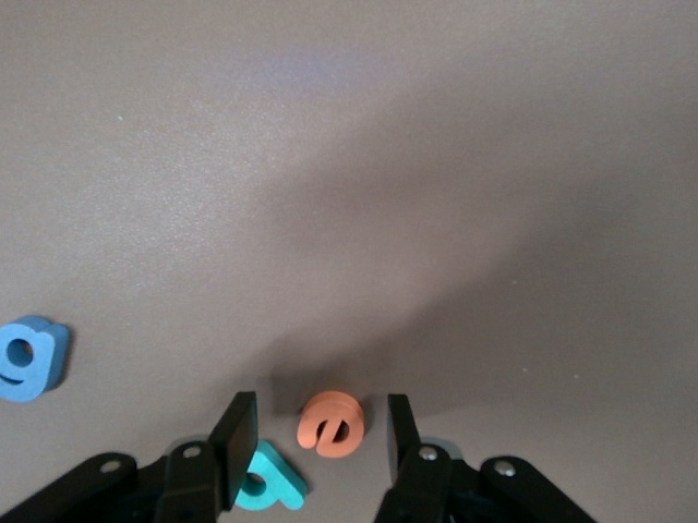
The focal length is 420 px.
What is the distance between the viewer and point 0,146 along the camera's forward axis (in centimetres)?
15.4

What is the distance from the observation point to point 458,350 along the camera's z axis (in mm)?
165

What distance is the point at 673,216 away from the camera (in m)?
0.154

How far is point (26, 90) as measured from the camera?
0.150 m

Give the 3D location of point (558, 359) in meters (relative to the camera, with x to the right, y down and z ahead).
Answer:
(0.082, 0.038, 0.166)

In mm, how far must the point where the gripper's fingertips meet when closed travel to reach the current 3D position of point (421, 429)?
41

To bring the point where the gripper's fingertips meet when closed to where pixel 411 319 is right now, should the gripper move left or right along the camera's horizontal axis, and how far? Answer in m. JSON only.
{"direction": "right", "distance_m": 0.034}

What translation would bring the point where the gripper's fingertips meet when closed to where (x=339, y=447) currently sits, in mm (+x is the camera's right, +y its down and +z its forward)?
(6, 13, 3)

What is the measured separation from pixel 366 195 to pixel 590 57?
91 millimetres

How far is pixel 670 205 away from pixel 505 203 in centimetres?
6.1

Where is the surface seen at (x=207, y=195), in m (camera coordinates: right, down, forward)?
(-0.053, -0.025, 0.156)

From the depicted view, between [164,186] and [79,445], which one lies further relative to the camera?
[79,445]

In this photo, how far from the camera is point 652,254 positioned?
0.157 meters

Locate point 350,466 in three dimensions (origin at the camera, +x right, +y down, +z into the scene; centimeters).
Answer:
(0.0, 8.6, 17.6)

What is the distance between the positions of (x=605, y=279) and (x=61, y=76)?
21.3 centimetres

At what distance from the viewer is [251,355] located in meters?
0.168

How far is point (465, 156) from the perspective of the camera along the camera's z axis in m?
0.152

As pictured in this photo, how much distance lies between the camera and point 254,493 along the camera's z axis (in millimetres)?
172

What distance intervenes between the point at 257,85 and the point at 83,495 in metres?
0.131

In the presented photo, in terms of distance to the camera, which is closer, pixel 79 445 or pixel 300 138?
pixel 300 138

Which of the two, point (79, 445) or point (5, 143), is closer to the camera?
point (5, 143)

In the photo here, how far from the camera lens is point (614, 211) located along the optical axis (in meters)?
0.154

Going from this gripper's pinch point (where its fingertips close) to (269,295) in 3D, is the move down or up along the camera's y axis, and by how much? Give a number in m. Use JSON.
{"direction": "up", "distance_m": 0.047}

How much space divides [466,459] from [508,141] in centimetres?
12.8

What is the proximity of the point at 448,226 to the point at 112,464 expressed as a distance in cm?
12.7
